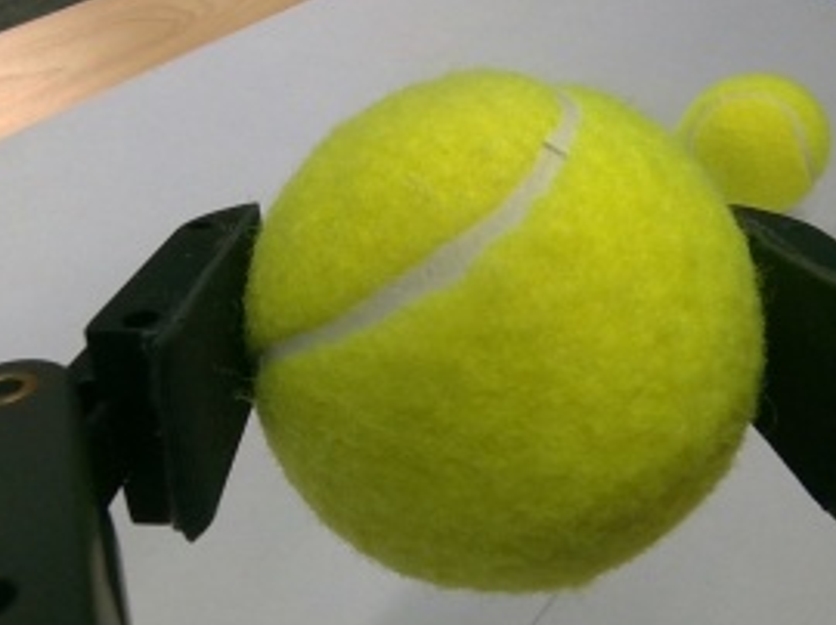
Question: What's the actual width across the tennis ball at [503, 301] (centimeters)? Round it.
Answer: 7 centimeters

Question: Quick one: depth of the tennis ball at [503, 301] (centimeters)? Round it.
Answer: 7 centimeters

